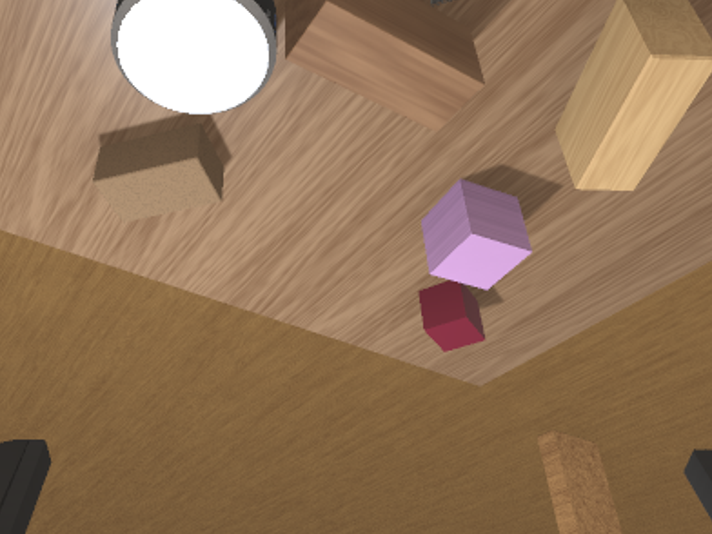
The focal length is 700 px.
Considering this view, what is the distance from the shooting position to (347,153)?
0.463 m

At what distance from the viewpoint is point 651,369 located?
2.332 meters

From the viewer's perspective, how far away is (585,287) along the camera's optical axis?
24.03 inches

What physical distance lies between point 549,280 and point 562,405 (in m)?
2.053

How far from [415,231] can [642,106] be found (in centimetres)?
19.4

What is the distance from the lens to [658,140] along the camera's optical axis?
400 millimetres

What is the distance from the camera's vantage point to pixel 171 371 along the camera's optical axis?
217.8 cm

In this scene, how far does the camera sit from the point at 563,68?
1.386 ft

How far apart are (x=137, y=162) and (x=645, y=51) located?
0.935ft

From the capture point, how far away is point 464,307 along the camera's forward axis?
1.866ft

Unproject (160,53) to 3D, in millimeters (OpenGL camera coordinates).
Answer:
(-99, 109, -347)

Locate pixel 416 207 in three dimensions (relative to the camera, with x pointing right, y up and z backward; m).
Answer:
(0.043, 0.042, -0.513)

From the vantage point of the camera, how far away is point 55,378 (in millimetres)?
2176
